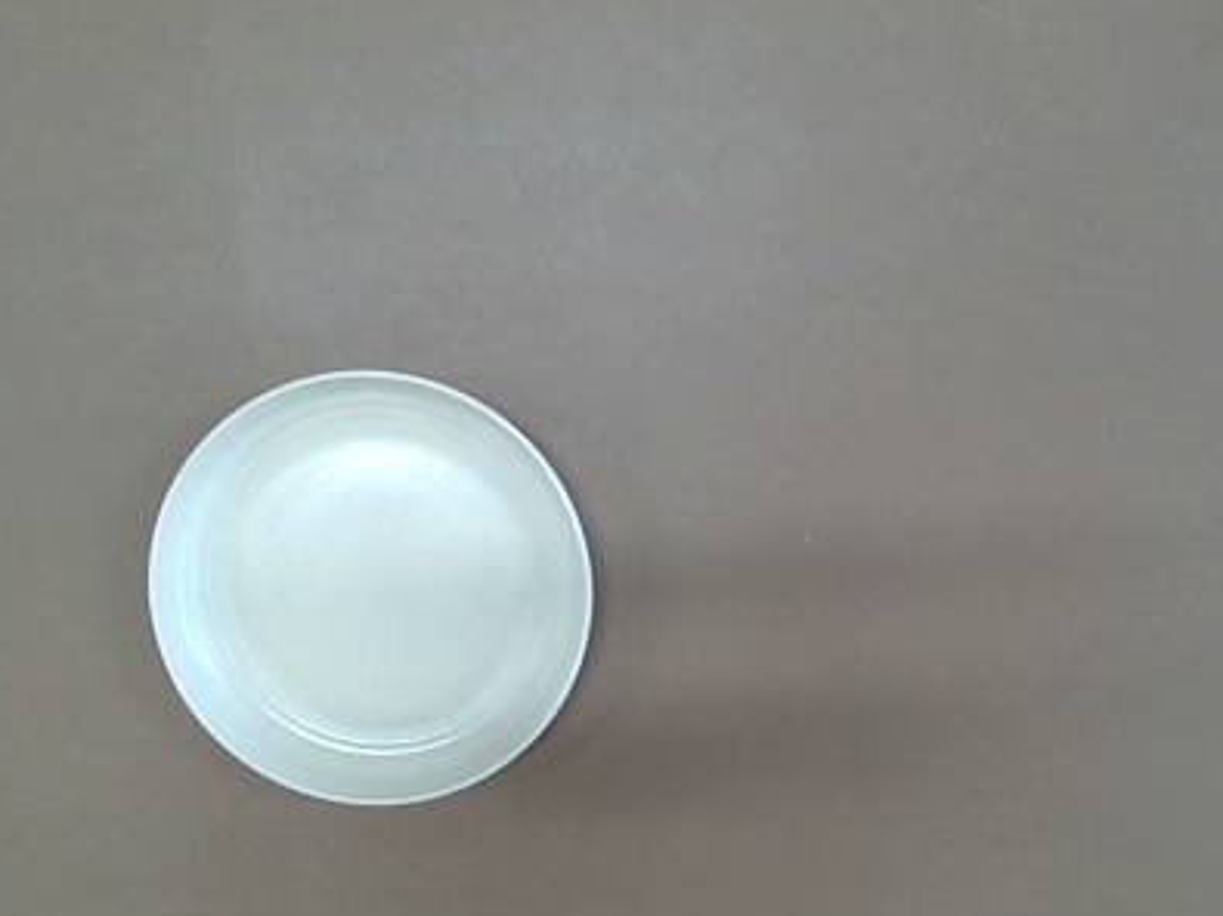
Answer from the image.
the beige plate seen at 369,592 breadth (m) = 0.198
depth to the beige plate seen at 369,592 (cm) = 55.5
